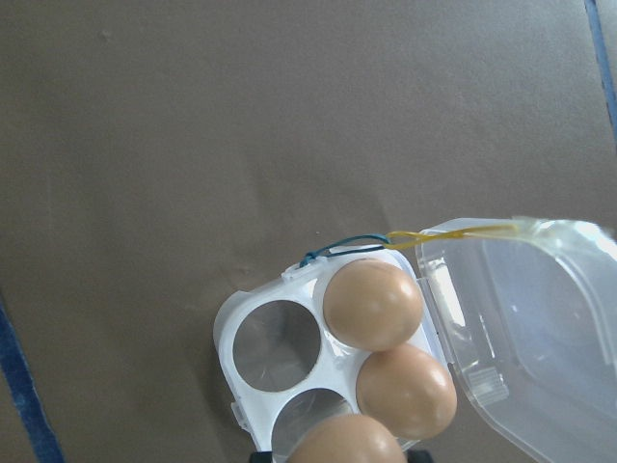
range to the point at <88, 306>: 0.208 m
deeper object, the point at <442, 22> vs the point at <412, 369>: the point at <442, 22>
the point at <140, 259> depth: 0.215 m
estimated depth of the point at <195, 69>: 0.223 m
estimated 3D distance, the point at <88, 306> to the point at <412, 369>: 0.154 m
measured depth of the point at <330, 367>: 0.220 m
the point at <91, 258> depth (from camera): 0.208 m
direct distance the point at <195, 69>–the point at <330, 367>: 0.161 m
